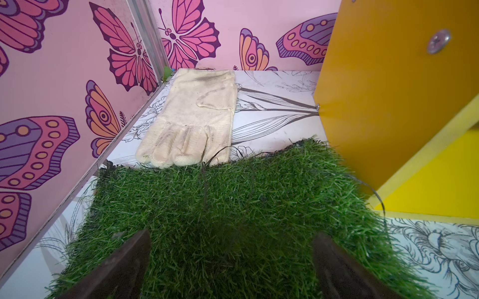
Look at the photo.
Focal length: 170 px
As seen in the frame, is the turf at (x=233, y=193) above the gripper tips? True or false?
True.
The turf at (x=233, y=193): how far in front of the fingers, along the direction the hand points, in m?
0.069 m ahead.
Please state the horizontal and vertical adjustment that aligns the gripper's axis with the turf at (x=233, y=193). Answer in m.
Shift 0.005 m right and 0.028 m down.
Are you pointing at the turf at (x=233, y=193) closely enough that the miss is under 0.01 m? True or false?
False.
